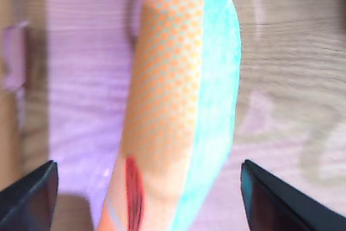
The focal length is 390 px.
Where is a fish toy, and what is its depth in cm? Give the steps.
Location: (176, 98)
Edge pixels: (130, 82), (237, 99)
Apparent span = √((237 − 130)² + (99 − 82)²) = 108 px
Actual span ≈ 4.9 cm
Distance from the camera = focal length × actual span ÷ apparent span = 390 × 4.9 ÷ 108 = 17.7 cm
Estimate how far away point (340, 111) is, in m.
0.21
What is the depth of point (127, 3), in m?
0.22
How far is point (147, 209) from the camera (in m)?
0.18
